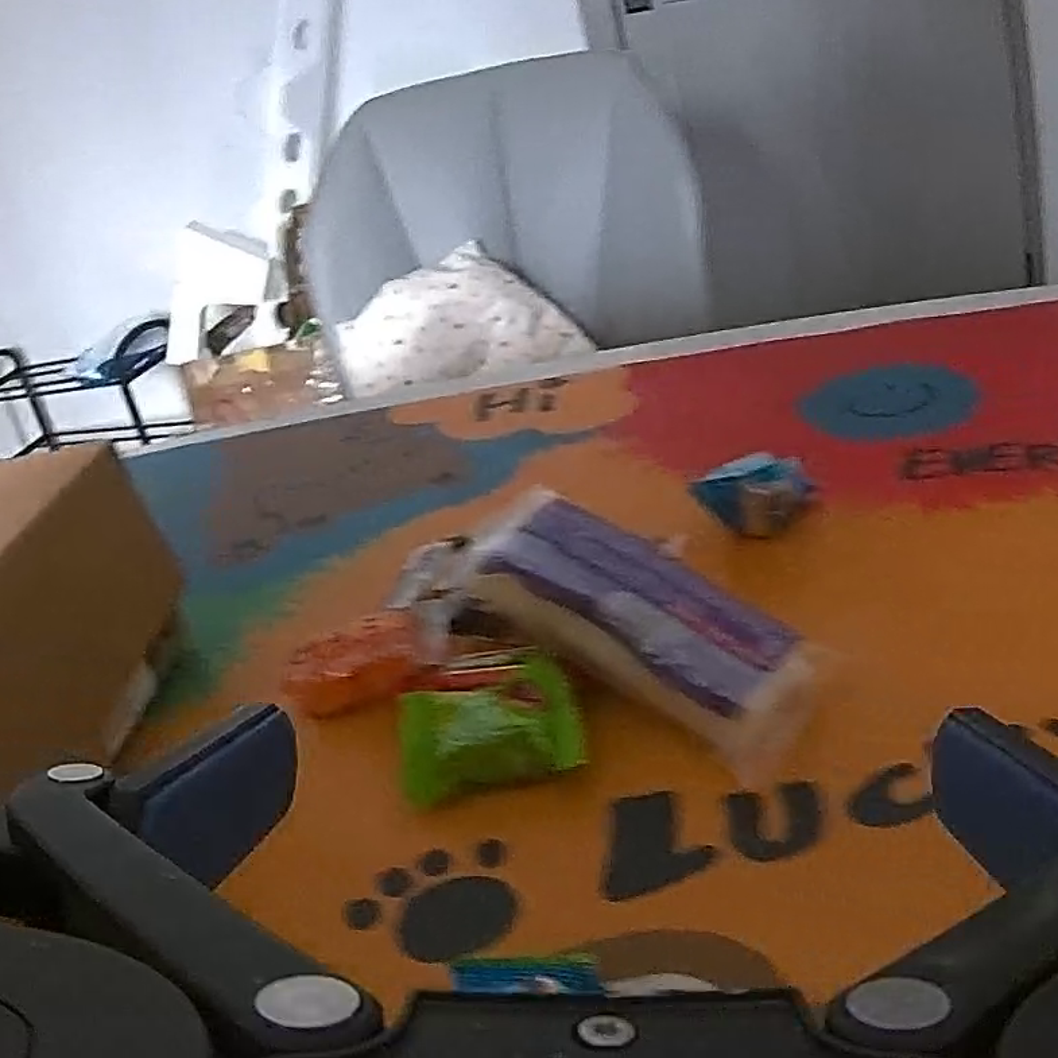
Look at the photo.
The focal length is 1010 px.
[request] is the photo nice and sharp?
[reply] no, it's a bit blurry
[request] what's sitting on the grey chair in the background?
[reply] a white cushion-like thing with small specks
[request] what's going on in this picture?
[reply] an open gripper is over a colourful table mat with a few wrapped snacks or sweets on it, with a cardboard box to the left and a grey chair behind.
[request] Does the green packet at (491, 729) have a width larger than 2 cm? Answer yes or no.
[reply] yes
